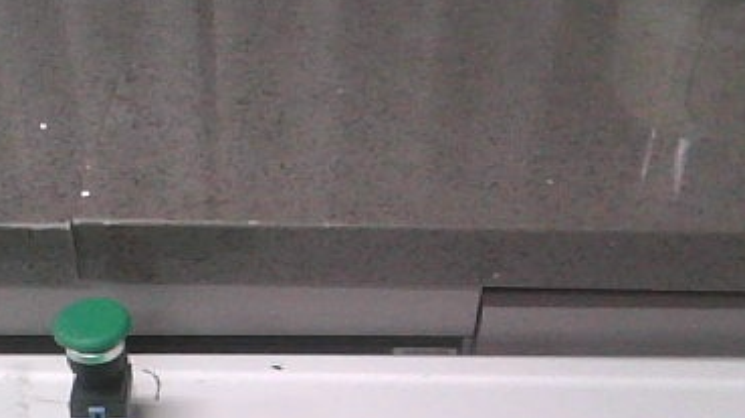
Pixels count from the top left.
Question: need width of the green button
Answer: 3.7 centimetres.

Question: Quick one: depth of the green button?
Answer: 48.9 centimetres.

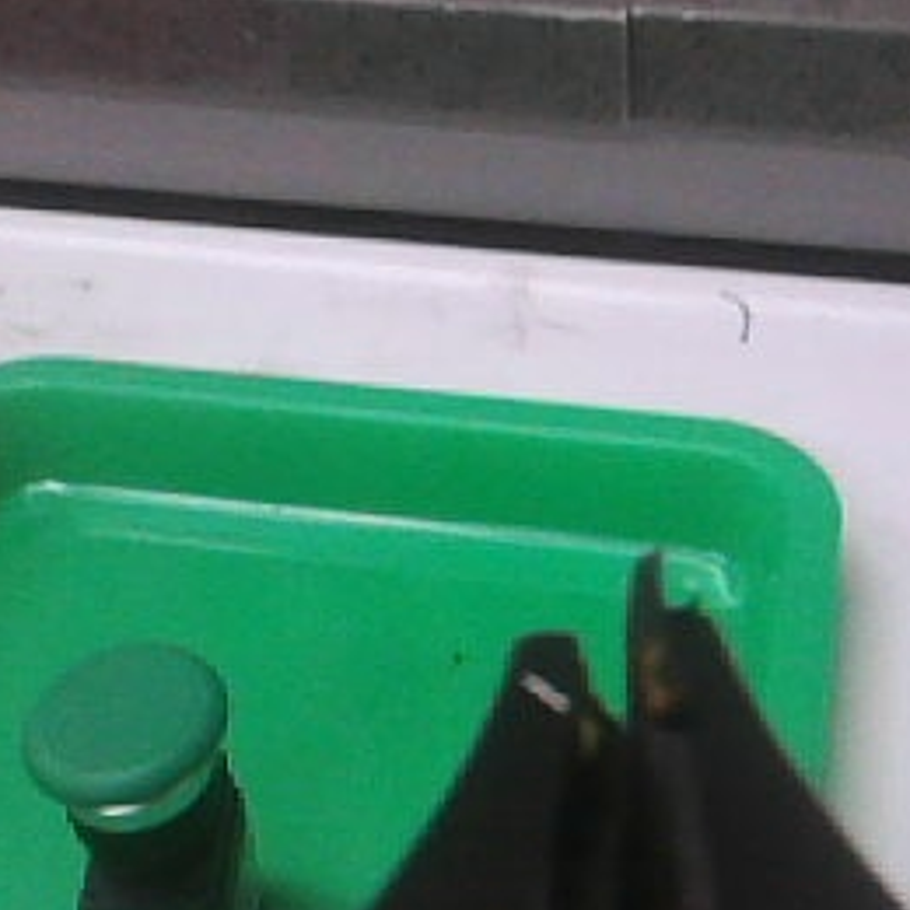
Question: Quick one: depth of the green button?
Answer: 32.1 centimetres.

